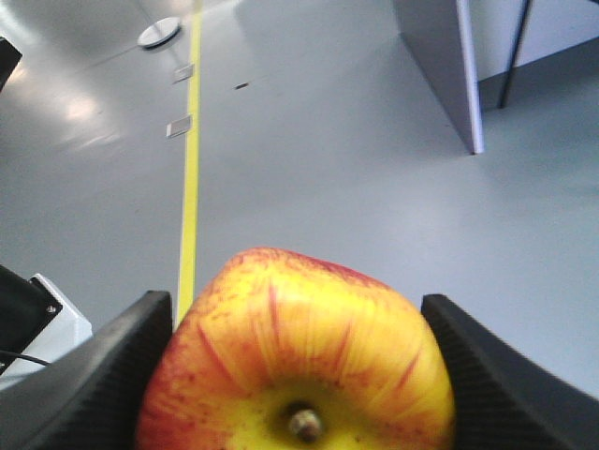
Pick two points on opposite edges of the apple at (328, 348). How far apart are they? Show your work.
True span ≈ 5.7 cm
Edge pixels: (167, 348), (438, 348)
Span in the image = 438 − 167 = 271 px
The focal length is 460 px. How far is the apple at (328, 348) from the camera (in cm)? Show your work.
Depth = focal length × true span / span in the image = 460 × 5.7 / 271 = 9.7 cm
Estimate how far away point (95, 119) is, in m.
2.53
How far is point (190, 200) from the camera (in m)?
1.82
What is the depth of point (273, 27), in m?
2.44
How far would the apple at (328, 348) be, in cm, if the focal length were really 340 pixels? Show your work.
Depth = focal length × true span / span in the image = 340 × 5.7 / 271 = 7.2 cm
